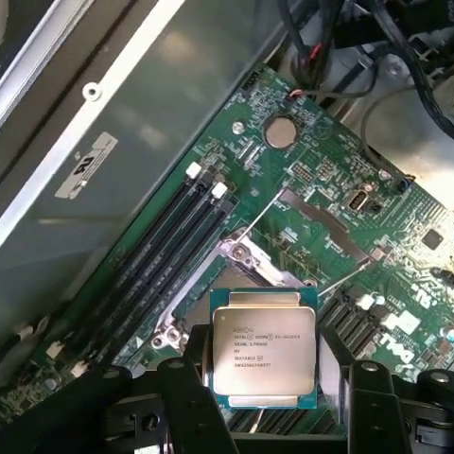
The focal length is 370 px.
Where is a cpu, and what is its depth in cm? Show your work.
Pixel: (263, 345)
Opposite edges: (262, 407), (263, 289)
Span in the image = √((263 − 262)² + (407 − 289)²) = 118 px
Real span ≈ 4.5 cm
Depth = focal length × real span / span in the image = 370 × 4.5 / 118 = 14.1 cm
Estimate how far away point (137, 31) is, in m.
0.095
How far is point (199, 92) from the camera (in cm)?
19.2
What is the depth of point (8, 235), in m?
0.099
